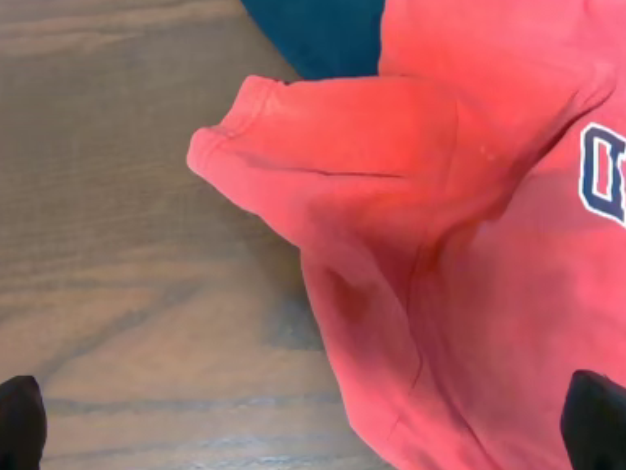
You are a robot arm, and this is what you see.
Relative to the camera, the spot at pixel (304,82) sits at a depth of 32cm.
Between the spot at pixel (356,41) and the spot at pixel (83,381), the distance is 24cm.
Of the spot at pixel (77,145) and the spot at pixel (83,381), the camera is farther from the spot at pixel (77,145).
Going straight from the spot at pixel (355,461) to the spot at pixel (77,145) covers 24cm.
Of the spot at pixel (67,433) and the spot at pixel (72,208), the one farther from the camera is the spot at pixel (72,208).
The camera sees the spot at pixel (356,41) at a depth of 31cm.
